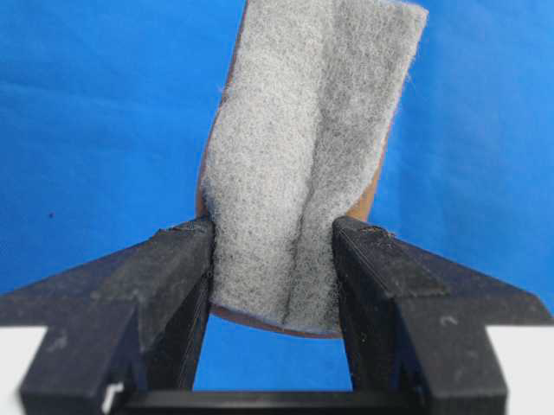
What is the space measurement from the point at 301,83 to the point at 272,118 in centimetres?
1.2

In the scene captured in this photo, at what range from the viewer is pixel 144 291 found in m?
0.09

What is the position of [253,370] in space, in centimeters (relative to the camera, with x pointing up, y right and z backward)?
(-8.3, -0.7, -27.3)

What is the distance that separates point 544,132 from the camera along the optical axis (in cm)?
32.4

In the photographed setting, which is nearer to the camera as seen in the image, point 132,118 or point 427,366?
point 427,366

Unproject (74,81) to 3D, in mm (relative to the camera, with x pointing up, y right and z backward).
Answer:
(67, -106, -302)

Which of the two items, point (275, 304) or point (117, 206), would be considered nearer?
point (275, 304)

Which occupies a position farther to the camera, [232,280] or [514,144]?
[514,144]

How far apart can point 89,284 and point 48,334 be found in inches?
0.77

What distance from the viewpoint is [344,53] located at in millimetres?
136

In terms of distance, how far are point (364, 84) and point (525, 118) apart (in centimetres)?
23.2

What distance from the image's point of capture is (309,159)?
5.43 inches

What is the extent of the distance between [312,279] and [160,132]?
0.19 meters

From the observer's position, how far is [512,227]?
1.006 ft

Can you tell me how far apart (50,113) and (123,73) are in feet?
0.15

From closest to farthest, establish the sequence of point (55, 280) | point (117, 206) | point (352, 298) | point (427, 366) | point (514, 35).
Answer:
point (427, 366) → point (55, 280) → point (352, 298) → point (117, 206) → point (514, 35)

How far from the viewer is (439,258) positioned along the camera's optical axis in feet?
0.38

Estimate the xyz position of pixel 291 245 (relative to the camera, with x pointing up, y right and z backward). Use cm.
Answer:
(-1.0, 0.6, -13.7)

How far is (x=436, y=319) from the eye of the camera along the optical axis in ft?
0.27

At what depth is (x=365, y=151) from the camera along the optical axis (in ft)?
0.44

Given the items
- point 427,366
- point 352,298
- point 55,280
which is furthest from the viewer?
point 352,298

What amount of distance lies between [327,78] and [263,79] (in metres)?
0.02

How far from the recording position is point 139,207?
0.947 feet
